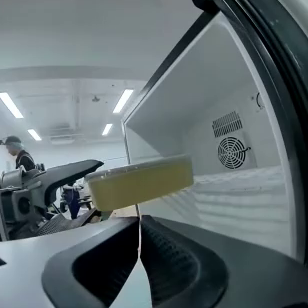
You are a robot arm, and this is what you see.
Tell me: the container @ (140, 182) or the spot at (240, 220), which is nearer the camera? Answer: container @ (140, 182)
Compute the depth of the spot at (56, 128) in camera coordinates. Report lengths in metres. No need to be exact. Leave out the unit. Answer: 3.95
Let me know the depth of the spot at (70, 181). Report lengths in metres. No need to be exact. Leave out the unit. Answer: 0.17
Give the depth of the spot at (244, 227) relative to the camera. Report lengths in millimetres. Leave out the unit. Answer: 353
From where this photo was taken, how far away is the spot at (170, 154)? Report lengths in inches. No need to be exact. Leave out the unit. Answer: 19
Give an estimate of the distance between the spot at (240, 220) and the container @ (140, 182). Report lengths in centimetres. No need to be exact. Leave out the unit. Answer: 34
